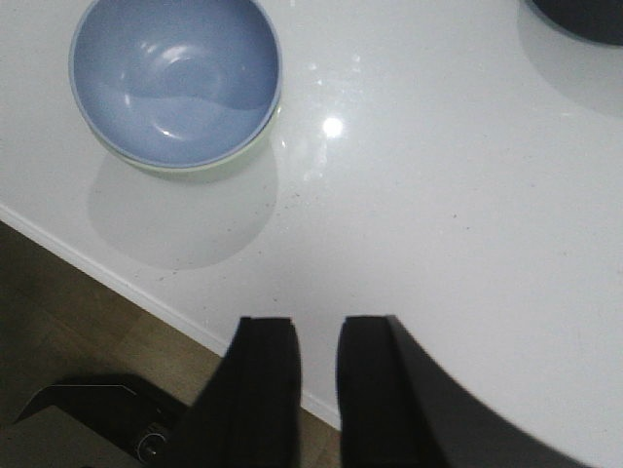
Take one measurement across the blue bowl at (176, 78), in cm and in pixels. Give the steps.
Real span ≈ 13.1 cm
Edge pixels: (71, 85), (279, 85)
Apparent span = 279 − 71 = 208 px
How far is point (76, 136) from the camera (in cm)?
37.4
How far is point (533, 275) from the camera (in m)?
0.344
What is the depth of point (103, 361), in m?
1.084
